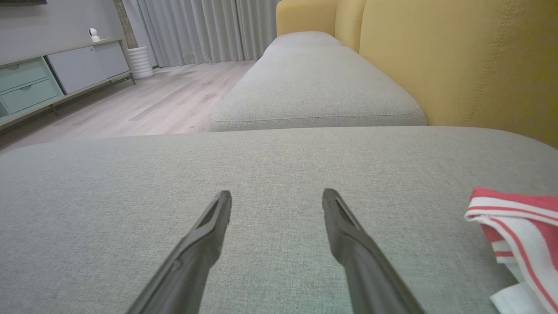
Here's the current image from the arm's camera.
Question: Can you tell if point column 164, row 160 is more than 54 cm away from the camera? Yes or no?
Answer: no

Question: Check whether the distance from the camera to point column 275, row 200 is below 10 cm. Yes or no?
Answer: no

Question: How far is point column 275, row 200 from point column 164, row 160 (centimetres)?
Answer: The distance is about 18 cm.

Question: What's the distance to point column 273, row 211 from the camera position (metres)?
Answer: About 0.21 m from the camera.

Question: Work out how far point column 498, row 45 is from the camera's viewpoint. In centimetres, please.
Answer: 41 cm, roughly.

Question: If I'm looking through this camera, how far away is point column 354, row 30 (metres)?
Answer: 1.48 m, roughly.

